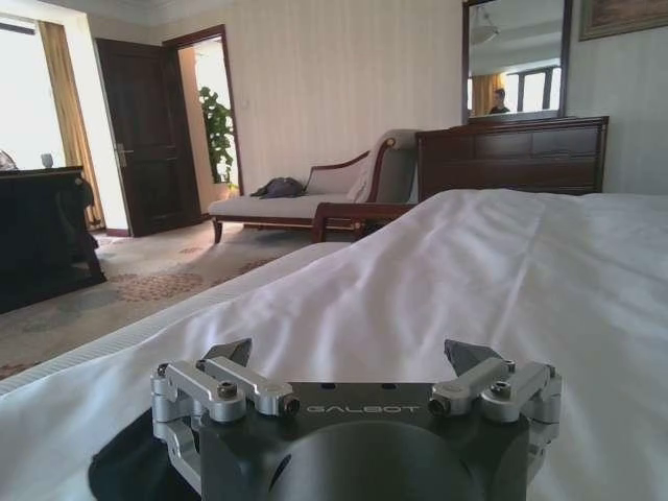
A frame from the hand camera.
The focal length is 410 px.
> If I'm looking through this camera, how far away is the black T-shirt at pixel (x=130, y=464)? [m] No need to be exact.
0.26
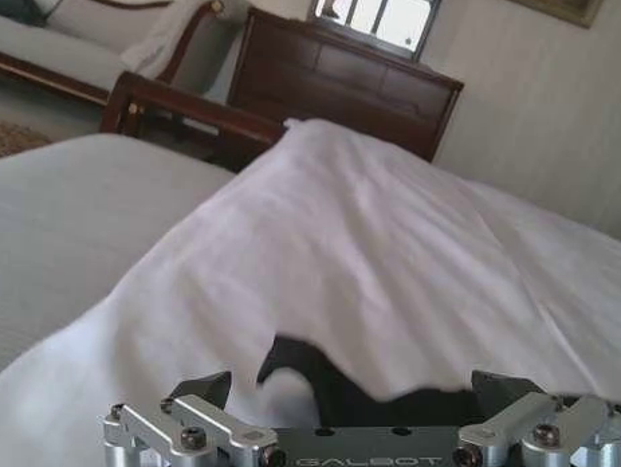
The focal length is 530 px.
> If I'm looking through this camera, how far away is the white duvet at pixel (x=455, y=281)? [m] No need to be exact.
0.60
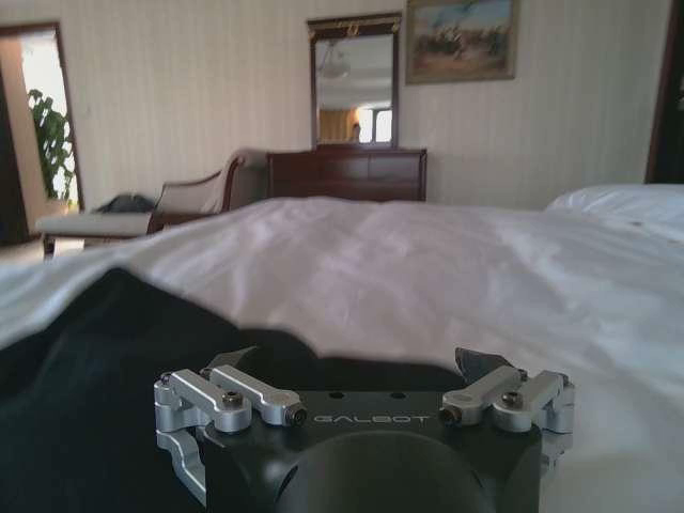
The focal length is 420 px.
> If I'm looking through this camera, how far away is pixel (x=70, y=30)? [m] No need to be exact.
3.76
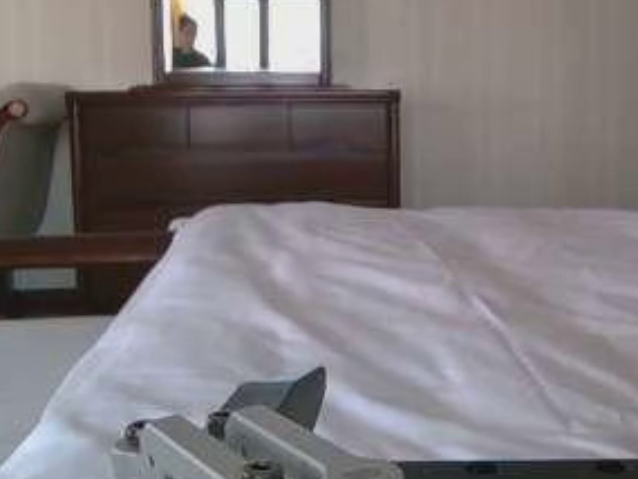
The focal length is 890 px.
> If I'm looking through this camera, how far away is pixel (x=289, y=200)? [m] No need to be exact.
3.33
